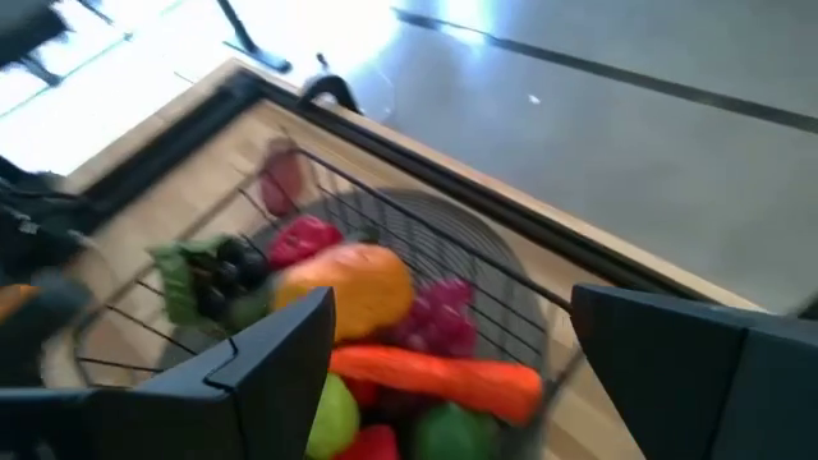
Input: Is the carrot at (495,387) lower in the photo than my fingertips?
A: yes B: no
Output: A
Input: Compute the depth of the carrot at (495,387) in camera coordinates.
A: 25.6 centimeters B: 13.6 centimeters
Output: A
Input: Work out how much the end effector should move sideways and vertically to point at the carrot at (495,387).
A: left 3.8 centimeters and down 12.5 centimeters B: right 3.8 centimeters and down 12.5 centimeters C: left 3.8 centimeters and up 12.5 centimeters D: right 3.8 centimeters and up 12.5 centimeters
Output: B
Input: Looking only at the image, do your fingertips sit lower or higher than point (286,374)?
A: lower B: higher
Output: B
